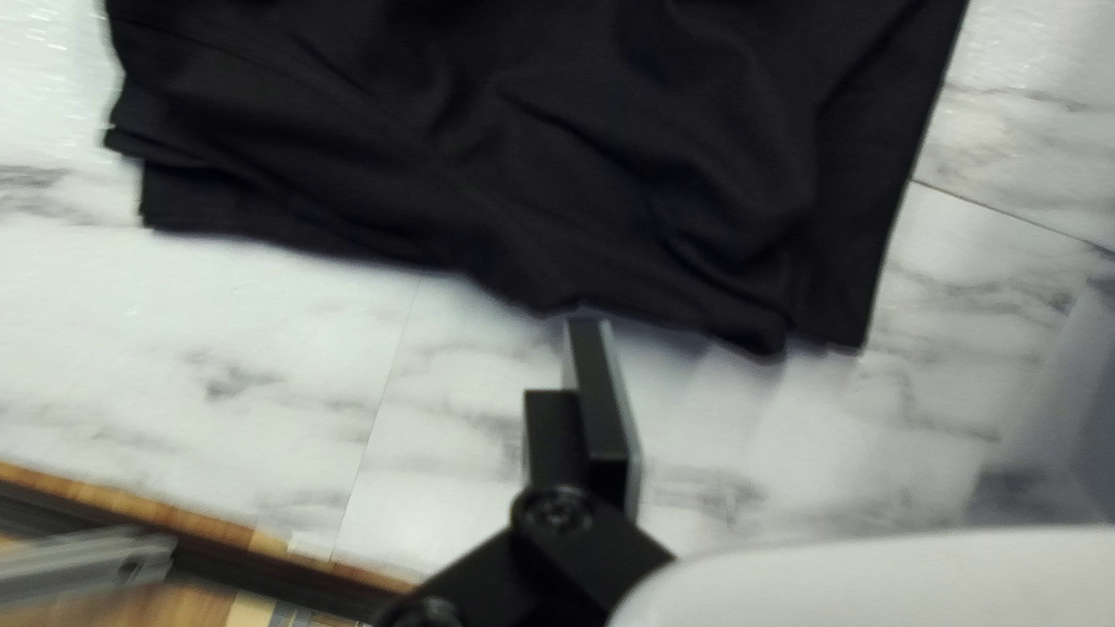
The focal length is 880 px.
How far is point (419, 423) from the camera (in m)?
0.446
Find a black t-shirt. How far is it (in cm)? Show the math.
Position in the image: (565, 85)
Endpoints: (112, 114), (928, 114)
Apparent span = 928 - 112 = 816 px
True span ~ 36.8 cm
Distance = focal length * true span / apparent span = 880 * 36.8 / 816 = 39.7 cm
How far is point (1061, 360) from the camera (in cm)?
44.3
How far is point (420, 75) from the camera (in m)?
0.386
